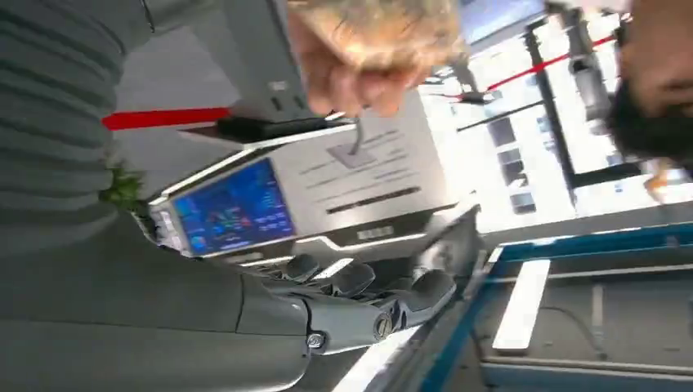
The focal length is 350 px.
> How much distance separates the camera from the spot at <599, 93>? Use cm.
about 149 centimetres
